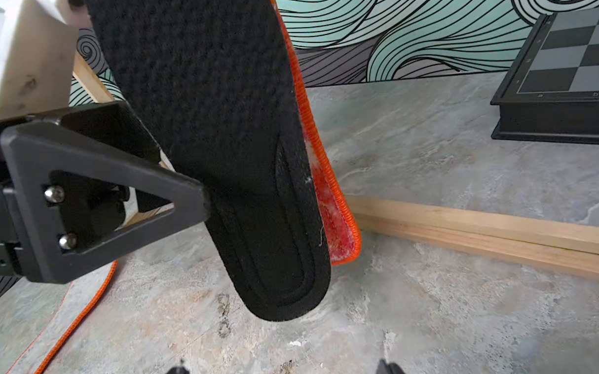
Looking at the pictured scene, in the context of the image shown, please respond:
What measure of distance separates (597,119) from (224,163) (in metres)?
0.341

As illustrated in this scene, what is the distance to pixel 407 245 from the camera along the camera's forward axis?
0.329 metres

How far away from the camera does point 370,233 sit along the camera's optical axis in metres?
0.356

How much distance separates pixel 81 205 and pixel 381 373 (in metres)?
0.152

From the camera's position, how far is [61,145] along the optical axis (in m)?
0.137

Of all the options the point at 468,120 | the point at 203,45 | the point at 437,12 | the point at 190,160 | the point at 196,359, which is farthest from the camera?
the point at 437,12

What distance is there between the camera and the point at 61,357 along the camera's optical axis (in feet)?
1.283

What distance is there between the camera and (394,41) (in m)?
0.566

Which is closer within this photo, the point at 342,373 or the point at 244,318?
the point at 342,373

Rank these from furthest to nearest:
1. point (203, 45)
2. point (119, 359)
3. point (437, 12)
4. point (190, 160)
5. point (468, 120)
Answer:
point (437, 12) → point (468, 120) → point (119, 359) → point (190, 160) → point (203, 45)

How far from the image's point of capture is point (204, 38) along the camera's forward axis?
13.9 centimetres

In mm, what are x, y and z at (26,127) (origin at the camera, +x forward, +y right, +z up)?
(137, -117, 24)

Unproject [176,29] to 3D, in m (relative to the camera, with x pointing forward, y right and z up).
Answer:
(0.136, -0.050, 0.058)

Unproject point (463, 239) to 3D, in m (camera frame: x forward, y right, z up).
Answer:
(0.273, 0.129, -0.041)

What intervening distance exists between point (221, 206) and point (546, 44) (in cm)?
42.3

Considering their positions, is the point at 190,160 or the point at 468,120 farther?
the point at 468,120

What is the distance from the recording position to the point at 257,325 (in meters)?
0.321

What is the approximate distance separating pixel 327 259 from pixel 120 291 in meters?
0.391

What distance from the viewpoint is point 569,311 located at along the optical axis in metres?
0.236

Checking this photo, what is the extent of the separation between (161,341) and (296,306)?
237 millimetres

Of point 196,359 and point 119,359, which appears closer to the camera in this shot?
point 196,359

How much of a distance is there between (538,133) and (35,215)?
16.64 inches

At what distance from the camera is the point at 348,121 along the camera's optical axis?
549mm
